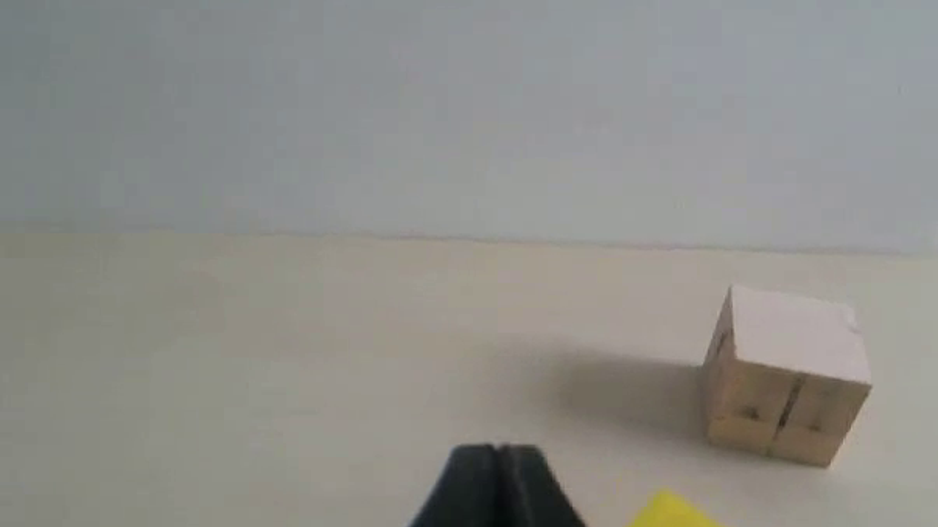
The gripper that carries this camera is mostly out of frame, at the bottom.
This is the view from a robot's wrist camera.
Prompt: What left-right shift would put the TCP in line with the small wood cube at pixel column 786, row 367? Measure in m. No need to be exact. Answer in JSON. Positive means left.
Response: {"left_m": -0.17}

